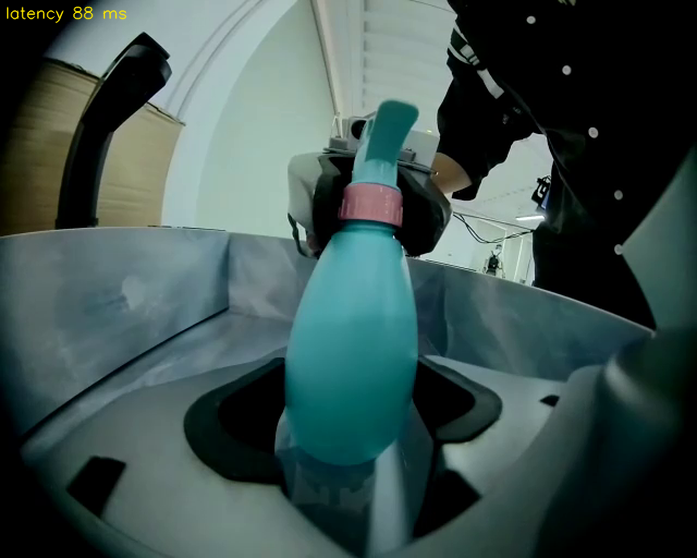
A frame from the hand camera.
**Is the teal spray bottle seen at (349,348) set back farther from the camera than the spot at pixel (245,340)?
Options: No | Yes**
No

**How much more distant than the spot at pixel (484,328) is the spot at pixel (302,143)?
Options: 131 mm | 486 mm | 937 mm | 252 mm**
937 mm

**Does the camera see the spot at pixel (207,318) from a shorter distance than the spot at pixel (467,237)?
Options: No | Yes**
Yes

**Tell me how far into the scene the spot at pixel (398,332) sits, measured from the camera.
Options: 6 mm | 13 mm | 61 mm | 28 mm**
61 mm

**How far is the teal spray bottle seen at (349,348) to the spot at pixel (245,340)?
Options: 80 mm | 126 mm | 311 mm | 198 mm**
198 mm

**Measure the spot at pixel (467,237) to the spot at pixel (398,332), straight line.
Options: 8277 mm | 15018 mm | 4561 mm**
4561 mm

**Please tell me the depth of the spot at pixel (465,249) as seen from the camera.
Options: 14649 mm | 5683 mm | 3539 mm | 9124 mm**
3539 mm

